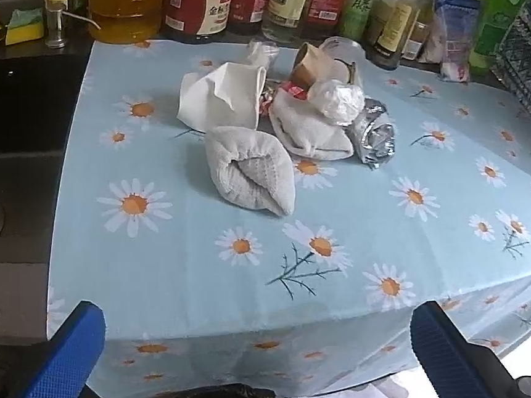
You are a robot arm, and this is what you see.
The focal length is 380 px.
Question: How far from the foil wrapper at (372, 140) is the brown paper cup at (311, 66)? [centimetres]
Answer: 11.2 cm

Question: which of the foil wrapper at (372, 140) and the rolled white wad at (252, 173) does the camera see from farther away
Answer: the foil wrapper

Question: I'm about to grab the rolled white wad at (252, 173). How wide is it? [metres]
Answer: 0.081 m

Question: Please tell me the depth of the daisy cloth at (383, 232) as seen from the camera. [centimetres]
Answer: 37.3 cm

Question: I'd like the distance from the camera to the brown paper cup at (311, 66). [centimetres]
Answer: 42.1 cm

